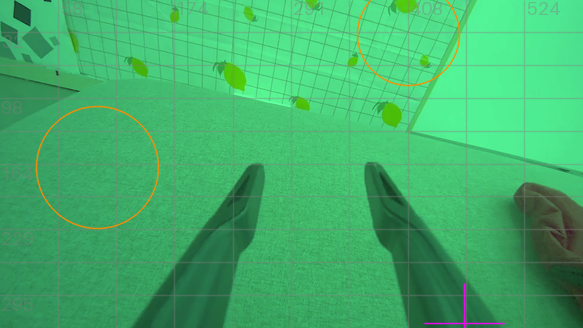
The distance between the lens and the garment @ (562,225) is 226 mm.
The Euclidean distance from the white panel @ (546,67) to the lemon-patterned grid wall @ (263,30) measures 1083 mm.
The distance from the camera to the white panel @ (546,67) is 892 mm.
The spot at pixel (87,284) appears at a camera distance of 164 mm.
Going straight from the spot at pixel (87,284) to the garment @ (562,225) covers 394 mm.
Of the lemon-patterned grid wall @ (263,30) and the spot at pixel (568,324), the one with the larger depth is the lemon-patterned grid wall @ (263,30).
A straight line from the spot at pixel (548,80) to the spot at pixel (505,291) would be 1186 mm long.
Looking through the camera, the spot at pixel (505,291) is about 207 mm away.
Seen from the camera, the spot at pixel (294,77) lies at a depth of 877 mm.
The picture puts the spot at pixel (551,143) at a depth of 1087 mm.
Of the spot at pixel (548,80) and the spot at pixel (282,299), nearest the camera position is the spot at pixel (282,299).
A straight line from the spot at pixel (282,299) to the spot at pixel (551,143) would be 1528 mm long.
